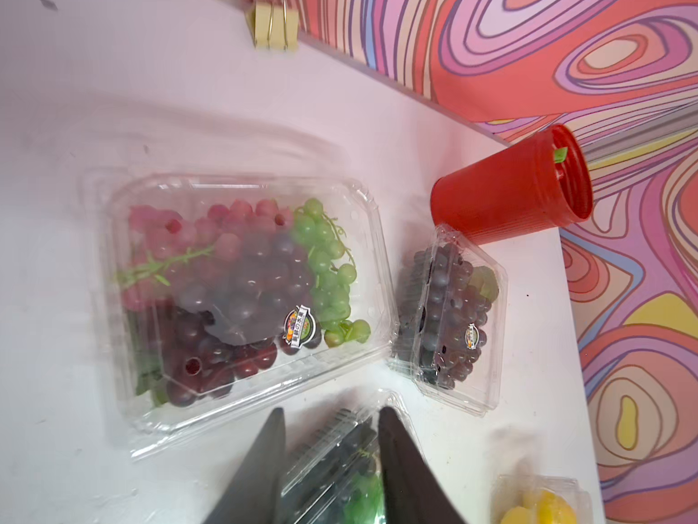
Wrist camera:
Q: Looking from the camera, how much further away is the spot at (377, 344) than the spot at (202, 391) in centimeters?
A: 15.8
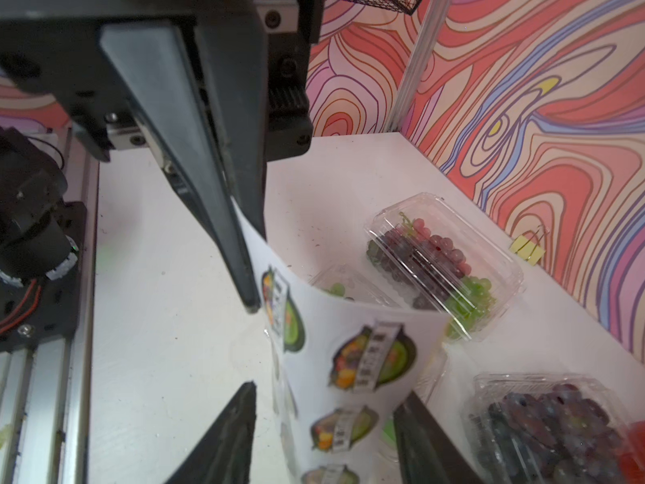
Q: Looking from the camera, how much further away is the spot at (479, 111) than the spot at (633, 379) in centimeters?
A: 21.2
